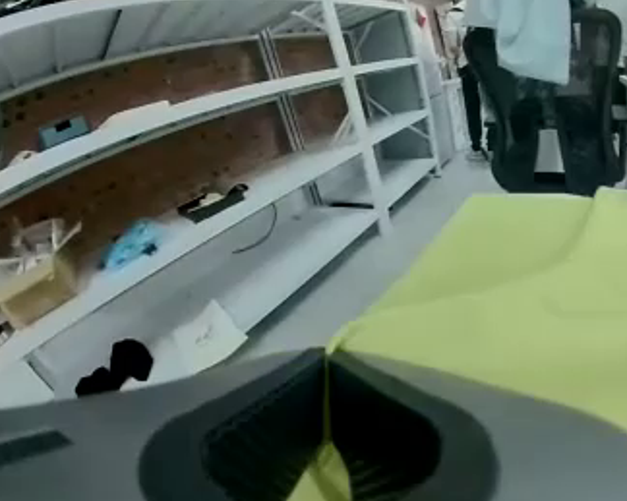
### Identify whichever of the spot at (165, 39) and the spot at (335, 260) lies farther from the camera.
the spot at (335, 260)

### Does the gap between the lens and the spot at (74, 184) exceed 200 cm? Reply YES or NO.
NO

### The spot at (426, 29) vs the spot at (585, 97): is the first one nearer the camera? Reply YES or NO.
NO

